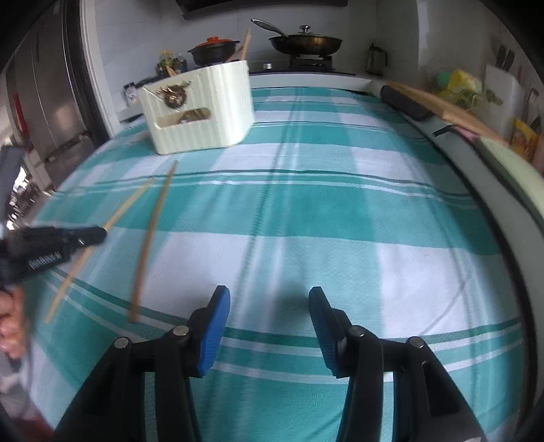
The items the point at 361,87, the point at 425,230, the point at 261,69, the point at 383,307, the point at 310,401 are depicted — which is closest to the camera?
the point at 310,401

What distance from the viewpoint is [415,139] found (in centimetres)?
28.1

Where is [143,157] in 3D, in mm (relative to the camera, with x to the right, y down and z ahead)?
(-227, -142, 314)

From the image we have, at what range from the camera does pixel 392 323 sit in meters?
0.107

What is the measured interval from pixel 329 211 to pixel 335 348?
12.9 centimetres

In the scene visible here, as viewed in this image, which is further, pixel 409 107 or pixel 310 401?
pixel 409 107

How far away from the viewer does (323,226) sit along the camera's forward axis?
6.53 inches

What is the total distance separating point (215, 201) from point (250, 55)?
1.188 metres

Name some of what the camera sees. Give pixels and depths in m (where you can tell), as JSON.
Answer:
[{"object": "pot", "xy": [214, 51]}, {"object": "loose chopstick", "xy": [149, 237], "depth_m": 0.176}, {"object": "basket", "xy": [200, 112], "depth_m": 0.245}, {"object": "held chopstick", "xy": [125, 207], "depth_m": 0.216}]

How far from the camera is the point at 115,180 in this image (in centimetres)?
27.5

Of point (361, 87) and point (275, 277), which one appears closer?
point (275, 277)

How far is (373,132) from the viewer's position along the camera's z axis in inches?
11.51

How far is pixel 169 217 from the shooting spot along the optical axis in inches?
7.59

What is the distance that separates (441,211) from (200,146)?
327 mm

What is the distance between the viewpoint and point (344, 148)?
254mm

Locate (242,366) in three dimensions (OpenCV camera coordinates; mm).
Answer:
(-15, 76, 103)

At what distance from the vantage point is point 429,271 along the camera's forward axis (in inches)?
4.93

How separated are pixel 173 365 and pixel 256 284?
0.088 metres
